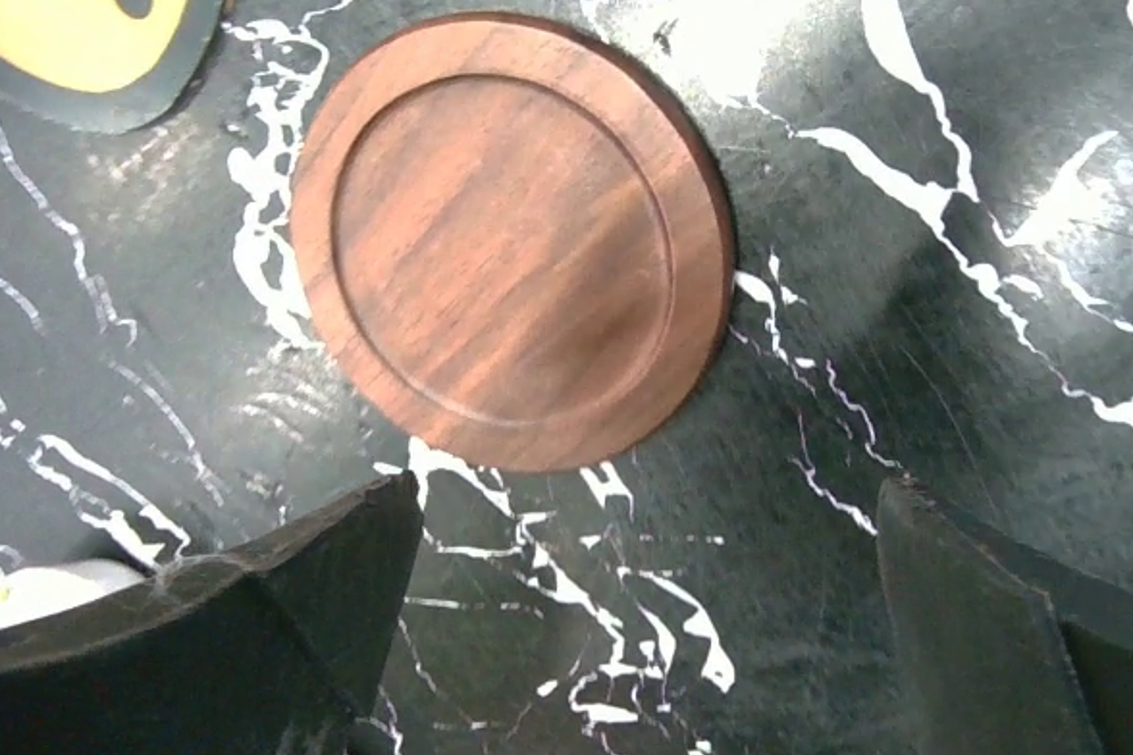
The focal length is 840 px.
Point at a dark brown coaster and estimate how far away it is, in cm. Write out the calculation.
Location: (513, 239)
Opposite edges: (345, 74), (679, 407)
Size in pixels = sqrt((679 - 345)^2 + (407 - 74)^2) = 472 px
True size: about 8.8 cm
Depth = focal length * true size / size in pixels = 840 * 8.8 / 472 = 15.7 cm
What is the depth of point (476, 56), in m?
0.148
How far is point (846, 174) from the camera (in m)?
0.151
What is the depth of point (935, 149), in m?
0.147
